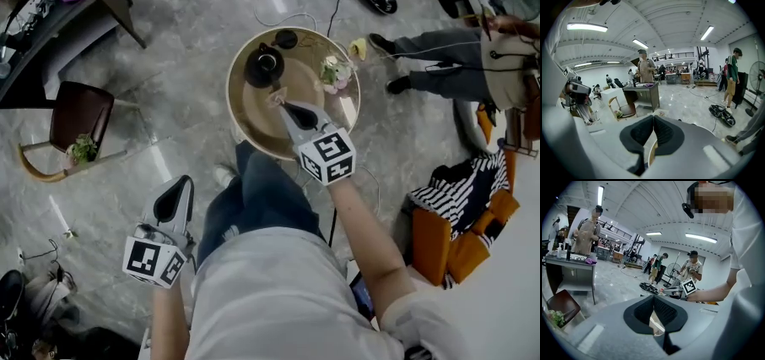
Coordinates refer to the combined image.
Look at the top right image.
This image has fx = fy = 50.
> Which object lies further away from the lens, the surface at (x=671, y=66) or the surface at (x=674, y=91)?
surface at (x=671, y=66)
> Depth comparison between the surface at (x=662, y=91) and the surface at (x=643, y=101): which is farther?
surface at (x=662, y=91)
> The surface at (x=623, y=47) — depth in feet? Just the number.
7.5
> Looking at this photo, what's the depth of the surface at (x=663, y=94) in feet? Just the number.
7.9
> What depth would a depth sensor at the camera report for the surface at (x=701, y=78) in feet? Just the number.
7.3
